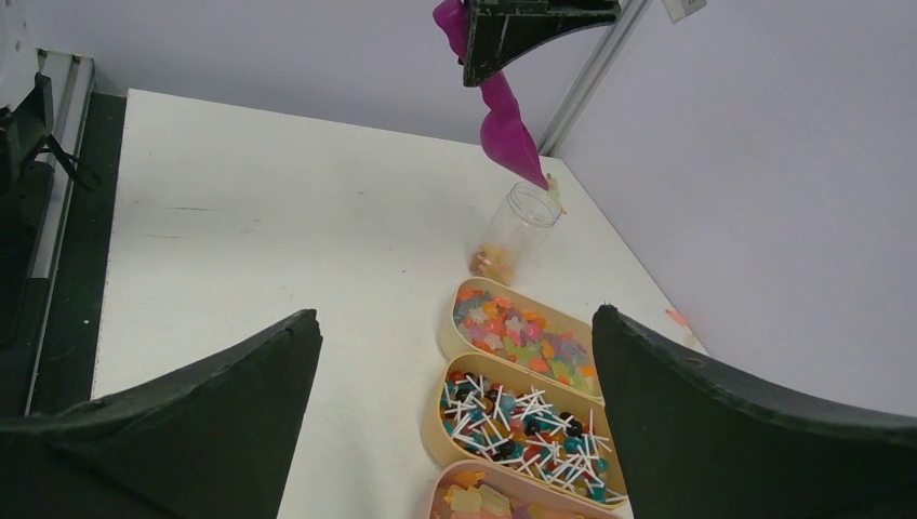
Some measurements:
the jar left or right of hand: right
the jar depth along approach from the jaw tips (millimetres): 276
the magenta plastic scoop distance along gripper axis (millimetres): 276
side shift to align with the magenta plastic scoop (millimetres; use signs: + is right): +45
